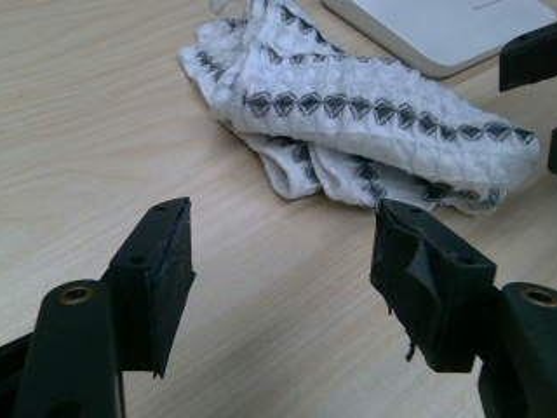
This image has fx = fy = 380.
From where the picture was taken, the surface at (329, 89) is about 6 in away.
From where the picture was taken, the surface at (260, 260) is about 6 in away.
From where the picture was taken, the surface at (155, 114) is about 8 in away.
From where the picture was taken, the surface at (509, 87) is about 8 in away.
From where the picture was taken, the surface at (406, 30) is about 10 in away.
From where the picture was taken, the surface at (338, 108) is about 6 in away.
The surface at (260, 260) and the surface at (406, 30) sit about 8 in from each other.
